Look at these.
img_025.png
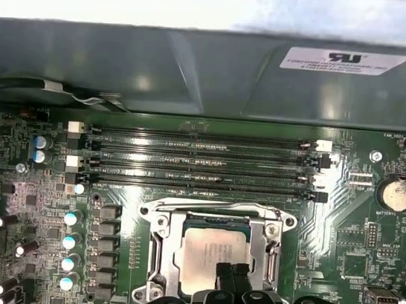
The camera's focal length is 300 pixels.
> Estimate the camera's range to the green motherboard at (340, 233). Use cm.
about 18.6 cm
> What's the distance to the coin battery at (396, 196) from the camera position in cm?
about 17.9 cm
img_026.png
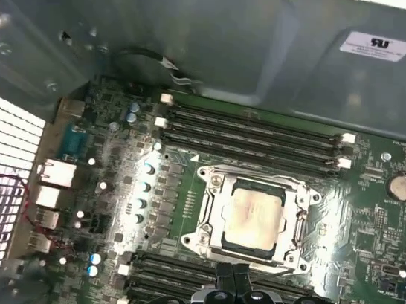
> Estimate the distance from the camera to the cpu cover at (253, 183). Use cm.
about 23.6 cm
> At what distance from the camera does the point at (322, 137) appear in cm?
about 24.1 cm
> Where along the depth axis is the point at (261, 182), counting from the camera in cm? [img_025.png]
about 18.7 cm
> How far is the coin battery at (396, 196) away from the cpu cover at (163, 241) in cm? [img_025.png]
about 14.9 cm
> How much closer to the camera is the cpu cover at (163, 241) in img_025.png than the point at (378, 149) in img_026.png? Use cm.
5.7 cm
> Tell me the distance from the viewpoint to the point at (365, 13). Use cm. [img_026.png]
about 12.2 cm
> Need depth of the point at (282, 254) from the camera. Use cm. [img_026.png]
about 22.1 cm
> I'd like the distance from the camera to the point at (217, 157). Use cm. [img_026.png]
about 24.4 cm
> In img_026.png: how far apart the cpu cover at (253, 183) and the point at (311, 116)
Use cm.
about 7.3 cm
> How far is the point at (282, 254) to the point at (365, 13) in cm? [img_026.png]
about 16.9 cm
